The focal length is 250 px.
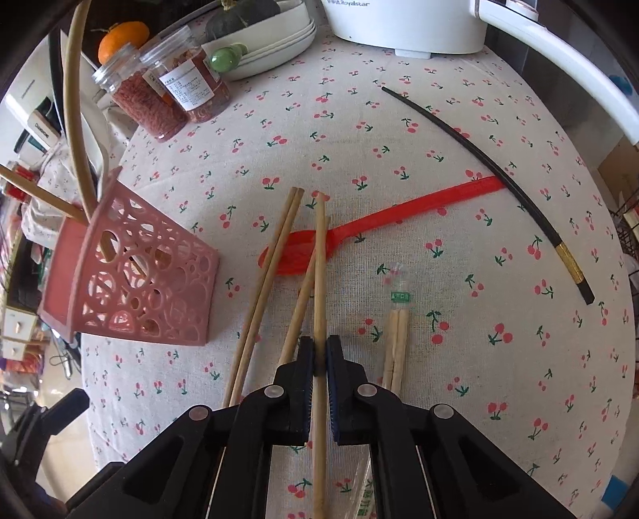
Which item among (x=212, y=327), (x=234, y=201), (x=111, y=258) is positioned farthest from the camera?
(x=234, y=201)

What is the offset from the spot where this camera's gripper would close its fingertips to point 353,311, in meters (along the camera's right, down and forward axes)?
(0.017, -0.020, 0.005)

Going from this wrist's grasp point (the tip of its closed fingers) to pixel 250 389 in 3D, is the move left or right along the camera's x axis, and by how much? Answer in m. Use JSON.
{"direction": "left", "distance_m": 0.044}

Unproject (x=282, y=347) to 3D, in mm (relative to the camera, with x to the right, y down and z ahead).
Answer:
(-23, 39, 137)

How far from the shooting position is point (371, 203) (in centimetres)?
14.8

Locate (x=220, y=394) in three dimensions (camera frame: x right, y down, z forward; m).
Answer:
(-0.065, 0.074, 0.138)

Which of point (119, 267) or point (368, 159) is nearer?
point (119, 267)

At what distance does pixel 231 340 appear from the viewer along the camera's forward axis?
145 mm

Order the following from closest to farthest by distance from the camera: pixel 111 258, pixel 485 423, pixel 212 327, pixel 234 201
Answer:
1. pixel 111 258
2. pixel 485 423
3. pixel 212 327
4. pixel 234 201

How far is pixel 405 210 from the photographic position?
0.461 feet

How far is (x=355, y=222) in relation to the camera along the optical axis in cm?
14.5

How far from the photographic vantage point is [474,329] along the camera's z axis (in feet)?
0.380

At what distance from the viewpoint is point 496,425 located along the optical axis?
0.097m

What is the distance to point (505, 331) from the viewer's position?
11.0cm

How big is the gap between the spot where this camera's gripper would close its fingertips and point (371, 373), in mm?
29

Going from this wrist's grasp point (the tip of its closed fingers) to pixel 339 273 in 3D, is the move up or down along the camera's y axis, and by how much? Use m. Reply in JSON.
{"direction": "up", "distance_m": 0.041}

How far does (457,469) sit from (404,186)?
0.153m

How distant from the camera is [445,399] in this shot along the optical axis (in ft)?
0.360

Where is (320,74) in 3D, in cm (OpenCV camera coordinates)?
(-0.1, -22.1, 19.5)

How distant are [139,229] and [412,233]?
0.148 m

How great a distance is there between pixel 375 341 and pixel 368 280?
34mm

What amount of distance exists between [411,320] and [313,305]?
0.183ft

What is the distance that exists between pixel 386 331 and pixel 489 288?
0.221ft

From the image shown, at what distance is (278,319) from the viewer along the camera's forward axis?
142mm

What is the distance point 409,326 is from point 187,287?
5.08 inches

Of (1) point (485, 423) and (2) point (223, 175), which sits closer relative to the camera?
(1) point (485, 423)

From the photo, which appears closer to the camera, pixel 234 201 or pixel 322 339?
pixel 322 339
